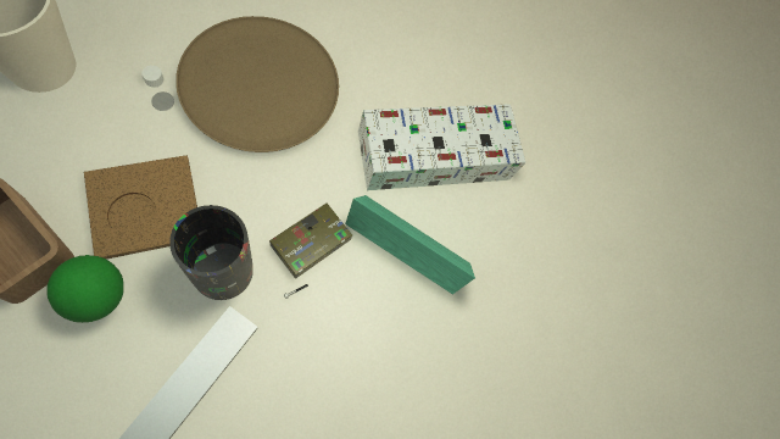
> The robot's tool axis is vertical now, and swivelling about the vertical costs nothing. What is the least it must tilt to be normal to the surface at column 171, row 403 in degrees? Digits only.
0
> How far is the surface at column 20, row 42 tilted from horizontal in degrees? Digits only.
82
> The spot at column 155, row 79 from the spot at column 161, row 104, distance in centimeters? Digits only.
2.5
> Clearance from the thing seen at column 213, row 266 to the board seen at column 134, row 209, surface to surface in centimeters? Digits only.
0.8
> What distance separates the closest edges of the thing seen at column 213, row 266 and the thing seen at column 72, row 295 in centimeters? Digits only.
5.2
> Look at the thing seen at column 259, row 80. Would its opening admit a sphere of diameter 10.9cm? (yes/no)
yes
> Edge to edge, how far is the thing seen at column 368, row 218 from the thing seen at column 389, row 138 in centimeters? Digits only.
0.5
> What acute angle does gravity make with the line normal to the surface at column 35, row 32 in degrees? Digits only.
83
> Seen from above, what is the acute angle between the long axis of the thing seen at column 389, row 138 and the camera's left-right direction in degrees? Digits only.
9
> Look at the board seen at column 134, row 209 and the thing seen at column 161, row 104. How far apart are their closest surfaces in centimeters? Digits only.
5.8
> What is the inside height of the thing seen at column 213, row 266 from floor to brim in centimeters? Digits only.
8.9
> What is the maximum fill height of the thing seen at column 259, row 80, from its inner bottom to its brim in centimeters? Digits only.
0.9
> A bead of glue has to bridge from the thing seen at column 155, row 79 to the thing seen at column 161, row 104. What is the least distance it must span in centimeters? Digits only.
0.8
